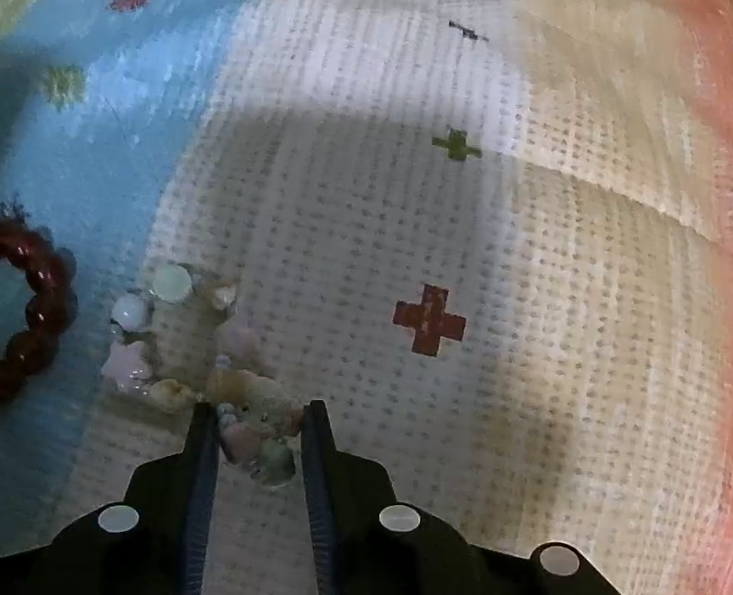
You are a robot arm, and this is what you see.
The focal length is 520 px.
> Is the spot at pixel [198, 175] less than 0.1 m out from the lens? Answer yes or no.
No
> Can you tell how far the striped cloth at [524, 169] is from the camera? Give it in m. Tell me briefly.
Around 0.164 m.
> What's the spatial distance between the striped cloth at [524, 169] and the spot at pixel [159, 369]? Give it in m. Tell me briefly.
About 0.129 m apart.
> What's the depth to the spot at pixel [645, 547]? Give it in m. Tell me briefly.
0.129 m, roughly.
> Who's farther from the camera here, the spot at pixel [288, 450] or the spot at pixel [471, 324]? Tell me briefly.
Looks like the spot at pixel [471, 324].
